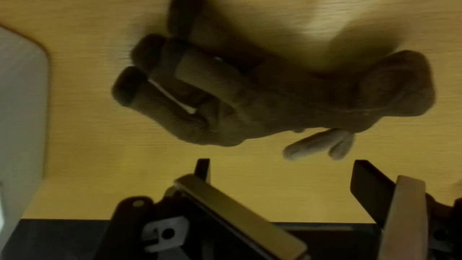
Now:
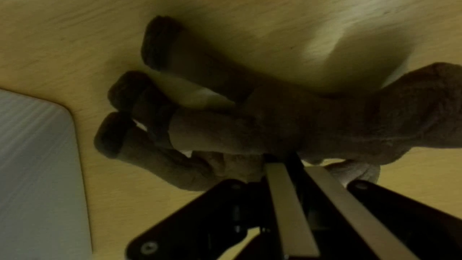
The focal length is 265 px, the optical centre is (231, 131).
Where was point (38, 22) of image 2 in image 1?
out of view
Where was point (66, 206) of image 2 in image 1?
[31, 136]
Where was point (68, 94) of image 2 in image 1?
[48, 37]
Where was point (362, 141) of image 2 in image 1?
moved
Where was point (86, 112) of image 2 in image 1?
[63, 57]
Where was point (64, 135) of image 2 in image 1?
[39, 74]
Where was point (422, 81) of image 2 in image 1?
moved
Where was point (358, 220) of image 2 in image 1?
on the gripper
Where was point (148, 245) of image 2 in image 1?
on the gripper
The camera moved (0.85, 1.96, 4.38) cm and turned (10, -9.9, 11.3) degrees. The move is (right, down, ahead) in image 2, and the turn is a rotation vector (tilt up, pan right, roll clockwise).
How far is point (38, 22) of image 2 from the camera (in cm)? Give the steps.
Match in image 1: out of view, so can't triangulate
Depth by eye ≈ 17.3 cm
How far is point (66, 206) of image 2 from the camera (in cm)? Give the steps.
Match in image 1: (31, 136)
Lens distortion: small
With the camera's turn undone = (31, 136) rotated by (-10, 9.9, -11.3) degrees = (99, 212)
Disparity in x = 99 - 66 = 33 px
Pixels from centre = 99 - 231 = -132 px
Depth = (focal length × move right - pixels from centre × move ahead) / disparity = (265 × 0.85 - (-132) × 4.38) / 33 = (225.25 - (-578.16)) / 33 = 803.41 / 33 = 24.3 cm
